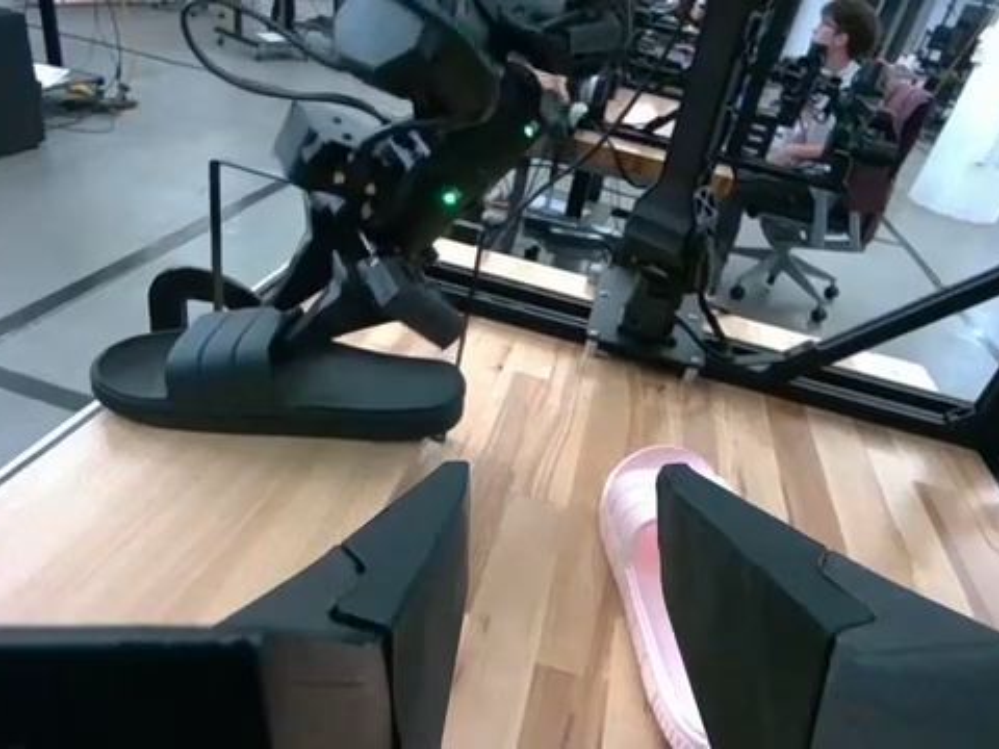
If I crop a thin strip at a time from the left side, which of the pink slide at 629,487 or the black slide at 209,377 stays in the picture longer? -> the pink slide
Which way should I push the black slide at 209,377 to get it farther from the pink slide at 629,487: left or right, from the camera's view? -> left
